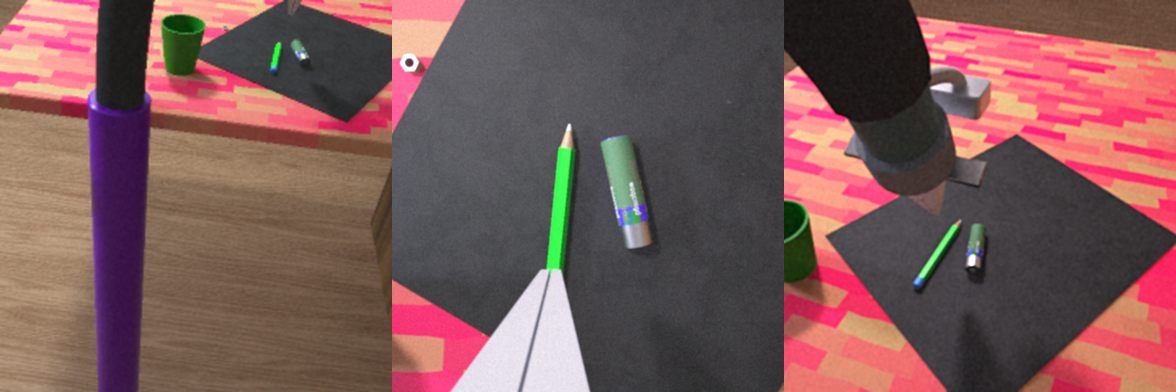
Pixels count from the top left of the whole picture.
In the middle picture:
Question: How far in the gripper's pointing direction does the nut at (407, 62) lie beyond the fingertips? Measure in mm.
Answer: around 123 mm

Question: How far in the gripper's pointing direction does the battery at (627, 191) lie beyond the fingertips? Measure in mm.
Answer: around 74 mm

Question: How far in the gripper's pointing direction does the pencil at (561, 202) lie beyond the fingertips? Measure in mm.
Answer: around 81 mm

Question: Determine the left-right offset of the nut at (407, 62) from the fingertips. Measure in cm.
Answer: left 10.2 cm

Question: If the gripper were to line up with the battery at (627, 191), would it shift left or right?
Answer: right

